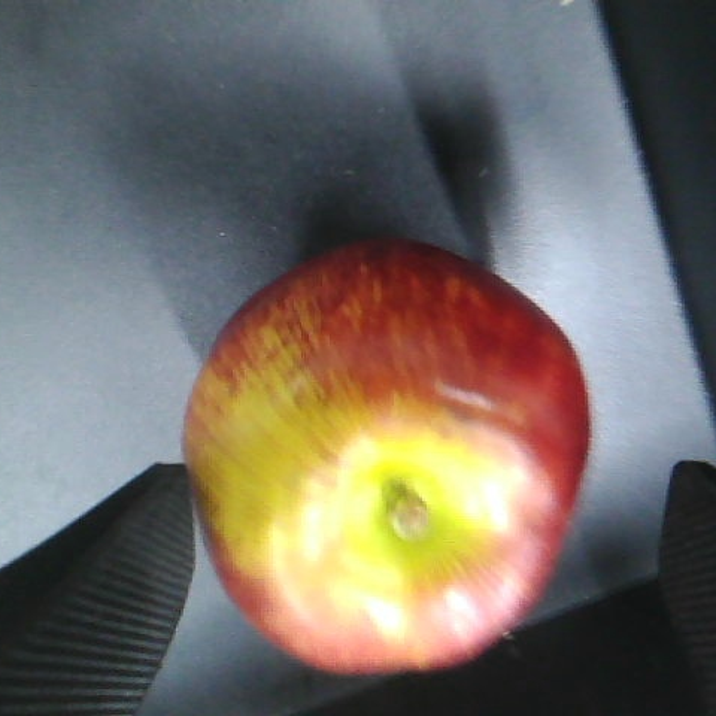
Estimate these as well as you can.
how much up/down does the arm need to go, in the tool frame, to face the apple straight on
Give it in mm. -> up 17 mm
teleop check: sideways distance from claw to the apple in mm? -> left 6 mm
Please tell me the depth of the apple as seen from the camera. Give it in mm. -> 110 mm
